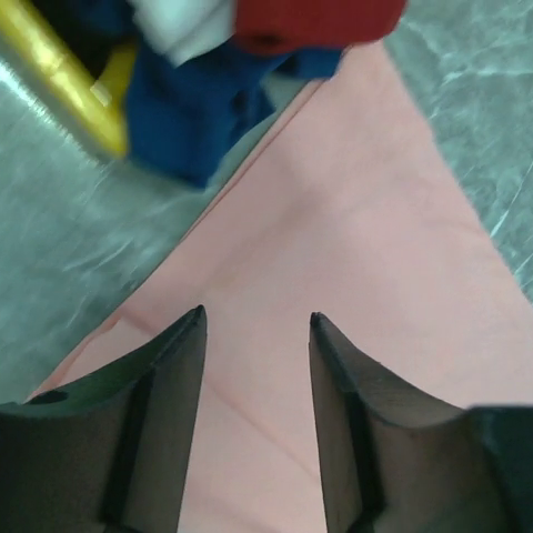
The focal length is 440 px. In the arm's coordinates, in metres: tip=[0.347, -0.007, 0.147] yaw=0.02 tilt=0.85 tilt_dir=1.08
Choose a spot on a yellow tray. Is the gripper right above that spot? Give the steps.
Yellow tray: at (94, 100)
Where the gripper would land: (158, 265)
Offset right in the image ≈ -0.039 m
Offset up in the image ≈ 0.081 m
Image right, in the arm's axes = (cos(yaw), sin(yaw)) = (cos(0.02), sin(0.02)) = (1.000, 0.020)
Image up, in the arm's axes = (-sin(yaw), cos(yaw)) = (-0.020, 1.000)
Move = offset right * image right + offset up * image up = -0.039 * (1.000, 0.020) + 0.081 * (-0.020, 1.000) = (-0.041, 0.080) m
New position = tip + move = (0.347, -0.007) + (-0.041, 0.080) = (0.306, 0.073) m
Distance to move = sqrt((-0.041)^2 + 0.080^2) = 0.090 m
Lined up (within 0.02 m)? 0.090 >= 0.02, so no
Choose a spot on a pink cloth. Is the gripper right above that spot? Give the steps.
Pink cloth: at (347, 221)
Where the gripper would land: (158, 265)
Offset right in the image ≈ 0.139 m
Offset up in the image ≈ 0.024 m
Image right, in the arm's axes = (cos(yaw), sin(yaw)) = (cos(0.02), sin(0.02)) = (1.000, 0.020)
Image up, in the arm's axes = (-sin(yaw), cos(yaw)) = (-0.020, 1.000)
Move = offset right * image right + offset up * image up = 0.139 * (1.000, 0.020) + 0.024 * (-0.020, 1.000) = (0.139, 0.027) m
New position = tip + move = (0.347, -0.007) + (0.139, 0.027) = (0.486, 0.020) m
Distance to move = sqrt(0.139^2 + 0.027^2) = 0.142 m
Lined up (within 0.02 m)? 0.142 >= 0.02, so no
